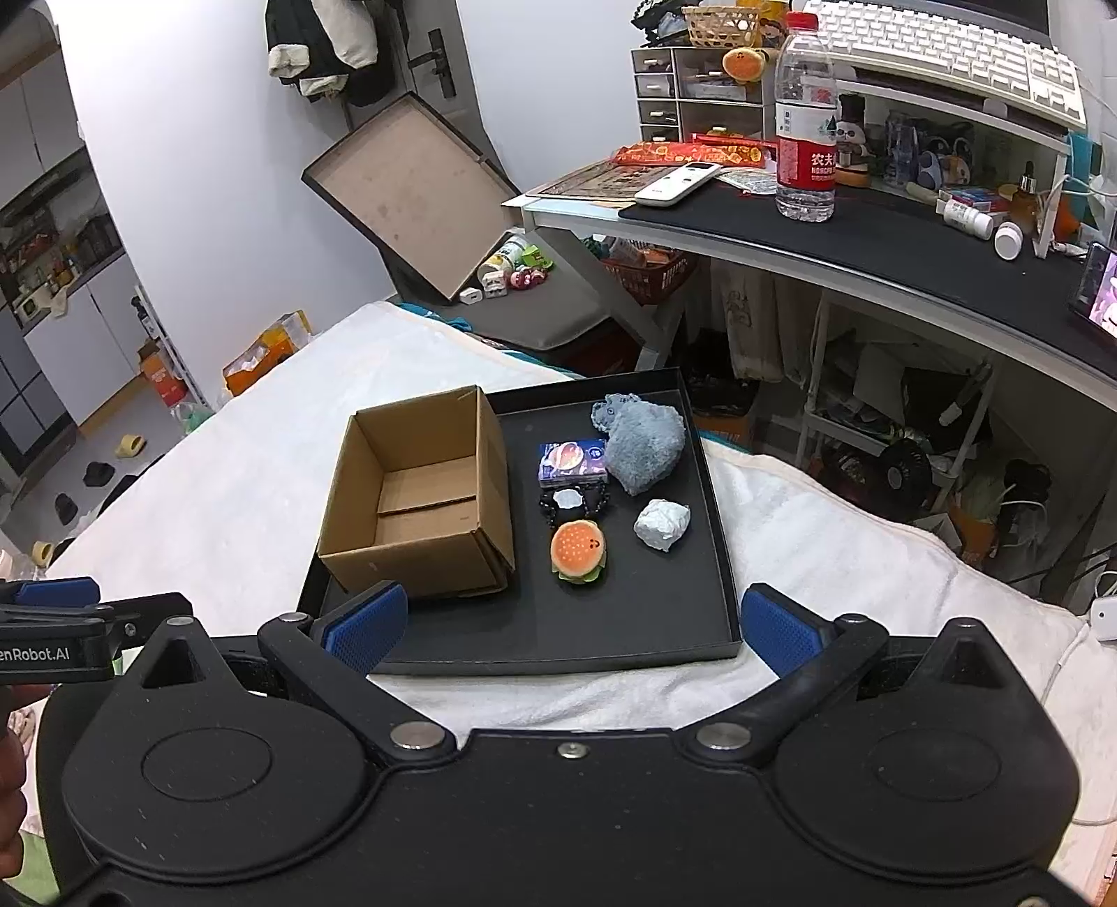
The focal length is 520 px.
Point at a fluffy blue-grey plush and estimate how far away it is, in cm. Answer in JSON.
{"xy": [646, 432], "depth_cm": 45.8}
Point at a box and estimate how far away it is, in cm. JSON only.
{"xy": [417, 508], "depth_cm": 52.0}
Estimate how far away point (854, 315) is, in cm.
78.7
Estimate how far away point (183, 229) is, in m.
1.156
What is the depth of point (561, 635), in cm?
40.9
